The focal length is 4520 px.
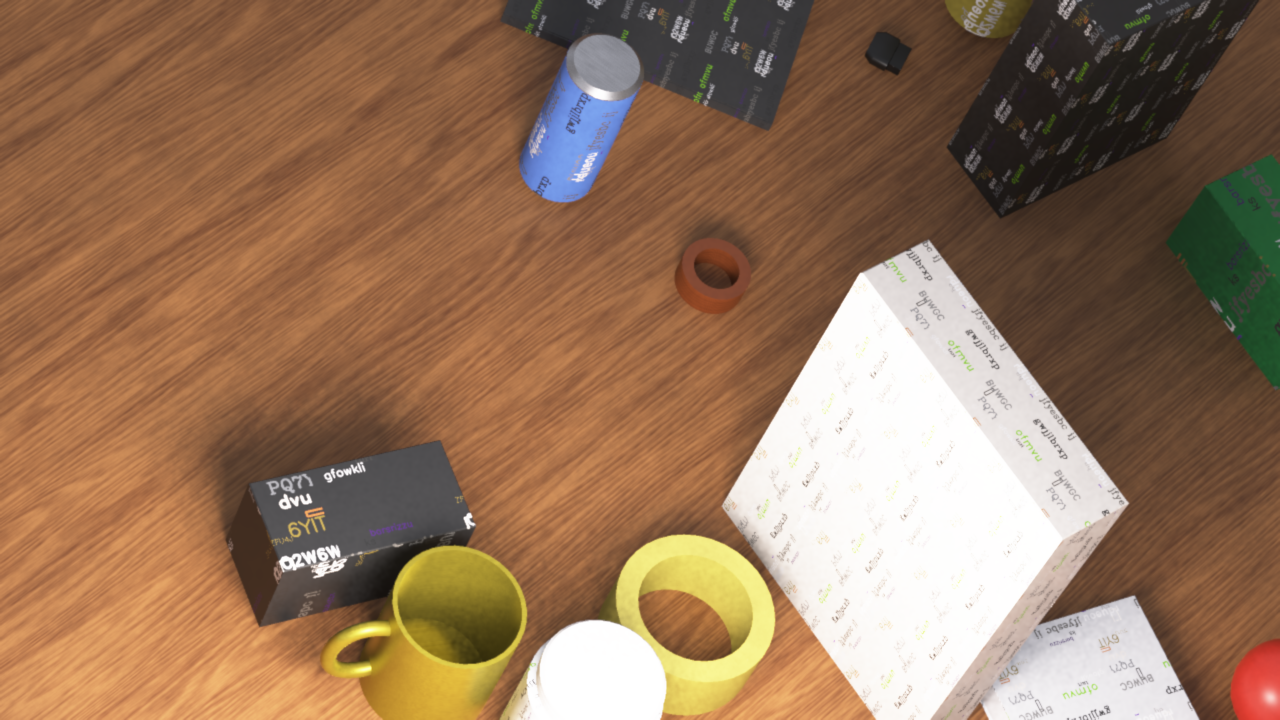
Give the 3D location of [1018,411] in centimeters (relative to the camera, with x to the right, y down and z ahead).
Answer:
(22.6, 3.1, 270.2)

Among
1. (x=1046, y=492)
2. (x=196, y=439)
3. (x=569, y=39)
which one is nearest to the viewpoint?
(x=1046, y=492)

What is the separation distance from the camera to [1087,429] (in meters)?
3.08

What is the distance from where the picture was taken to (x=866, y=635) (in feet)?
9.46

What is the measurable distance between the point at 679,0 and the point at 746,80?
76 mm

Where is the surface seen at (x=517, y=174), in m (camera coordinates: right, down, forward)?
(-0.083, -0.126, 3.058)

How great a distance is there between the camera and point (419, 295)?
2.99 m

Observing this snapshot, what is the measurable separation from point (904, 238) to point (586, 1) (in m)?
0.28

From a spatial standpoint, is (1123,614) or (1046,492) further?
(1123,614)

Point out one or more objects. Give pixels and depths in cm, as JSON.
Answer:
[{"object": "can", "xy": [581, 117], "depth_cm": 296.6}, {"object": "mug", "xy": [436, 637], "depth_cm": 285.5}]

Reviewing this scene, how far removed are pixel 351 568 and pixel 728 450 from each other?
31.2 cm

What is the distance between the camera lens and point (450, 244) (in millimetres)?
3014

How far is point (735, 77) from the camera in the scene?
123.54 inches

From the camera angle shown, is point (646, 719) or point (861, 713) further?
point (861, 713)

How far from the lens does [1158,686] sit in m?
2.96

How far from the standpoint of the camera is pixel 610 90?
9.667 feet

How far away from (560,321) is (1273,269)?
0.50 meters

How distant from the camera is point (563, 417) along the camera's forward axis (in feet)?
9.74
